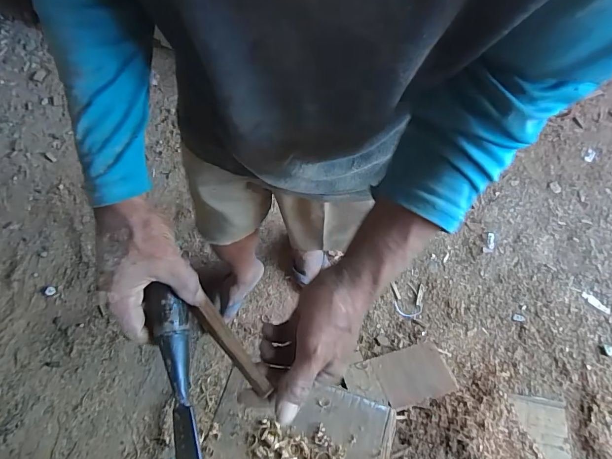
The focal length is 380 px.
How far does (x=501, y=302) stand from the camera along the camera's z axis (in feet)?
3.805

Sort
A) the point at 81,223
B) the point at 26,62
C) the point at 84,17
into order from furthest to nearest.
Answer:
1. the point at 26,62
2. the point at 81,223
3. the point at 84,17

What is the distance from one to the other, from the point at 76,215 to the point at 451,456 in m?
1.299

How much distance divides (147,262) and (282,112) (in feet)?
0.592

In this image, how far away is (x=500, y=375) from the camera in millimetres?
1067

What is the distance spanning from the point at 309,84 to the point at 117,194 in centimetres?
19.0

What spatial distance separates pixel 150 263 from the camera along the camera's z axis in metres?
0.326

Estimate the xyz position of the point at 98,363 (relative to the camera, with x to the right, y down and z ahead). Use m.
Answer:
(-0.599, 0.384, 1.080)

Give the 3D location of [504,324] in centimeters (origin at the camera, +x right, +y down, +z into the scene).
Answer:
(58.1, 27.6, 113.5)

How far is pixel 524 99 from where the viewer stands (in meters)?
0.284

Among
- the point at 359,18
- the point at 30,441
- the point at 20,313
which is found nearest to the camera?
the point at 359,18

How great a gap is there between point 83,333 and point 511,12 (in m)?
1.263

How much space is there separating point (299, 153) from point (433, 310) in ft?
2.919

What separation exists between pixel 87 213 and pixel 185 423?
114.3 cm

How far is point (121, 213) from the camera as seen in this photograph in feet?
1.061

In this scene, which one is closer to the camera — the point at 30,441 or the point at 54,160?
the point at 30,441

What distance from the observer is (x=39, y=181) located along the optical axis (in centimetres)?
130.4

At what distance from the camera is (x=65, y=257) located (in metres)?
1.200

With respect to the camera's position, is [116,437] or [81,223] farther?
[81,223]

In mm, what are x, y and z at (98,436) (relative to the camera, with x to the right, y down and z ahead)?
(-563, 559, 1025)

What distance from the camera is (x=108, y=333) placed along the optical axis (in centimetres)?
110.6

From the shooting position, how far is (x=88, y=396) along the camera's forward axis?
1.053 meters
